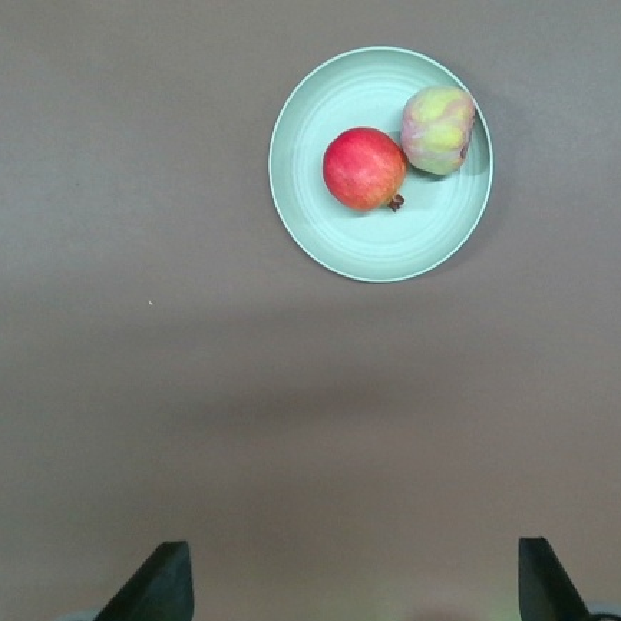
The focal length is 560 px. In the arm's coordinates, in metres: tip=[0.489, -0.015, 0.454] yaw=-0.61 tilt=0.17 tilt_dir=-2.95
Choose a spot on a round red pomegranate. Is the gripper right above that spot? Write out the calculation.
Round red pomegranate: pixel (364, 165)
Going straight down, the gripper lands at: (427, 301)
Gap right in the image: about -0.055 m
Gap up in the image: about 0.138 m
Image right, in the arm's axes = (cos(yaw), sin(yaw)) = (cos(-0.61), sin(-0.61)) = (0.820, -0.573)
Image up, in the arm's axes = (-sin(yaw), cos(yaw)) = (0.573, 0.820)
Move = gap right * image right + gap up * image up = -0.055 * (0.820, -0.573) + 0.138 * (0.573, 0.820) = (0.034, 0.145) m
New position = tip + move = (0.489, -0.015) + (0.034, 0.145) = (0.523, 0.130) m
Distance to move = sqrt(0.034^2 + 0.145^2) = 0.149 m
Lined up (within 0.02 m)? 0.149 >= 0.02, so no
